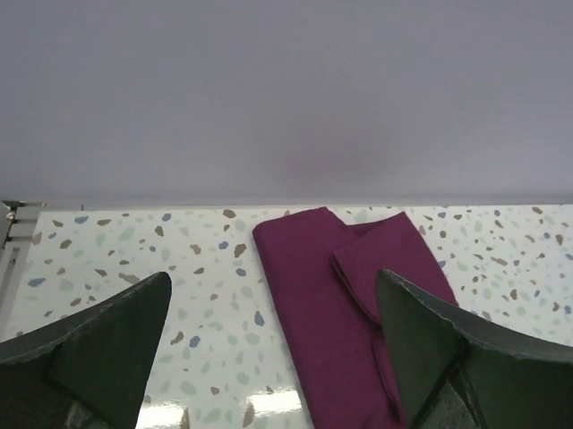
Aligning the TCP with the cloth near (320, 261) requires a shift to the right.
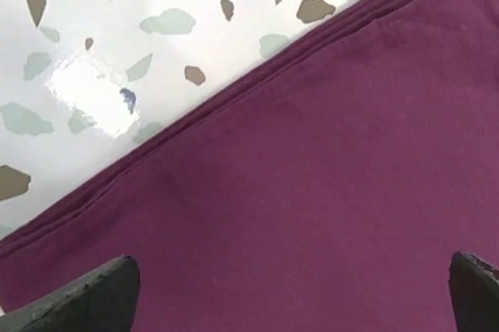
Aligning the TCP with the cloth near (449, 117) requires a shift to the right.
